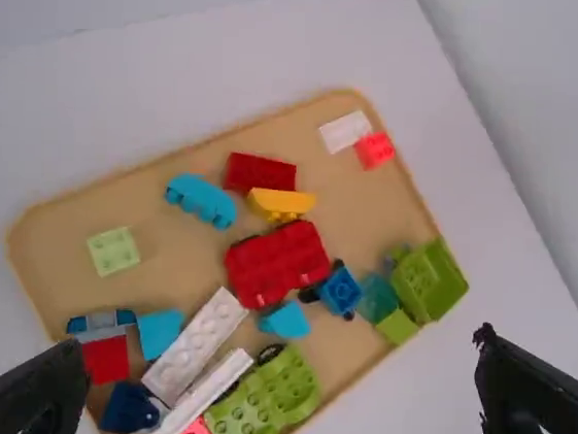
1. In 3D, how far are the fingertips from the yellow curved block at (281,202)?
Options: 27 centimeters | 56 centimeters | 7 centimeters | 13 centimeters
27 centimeters
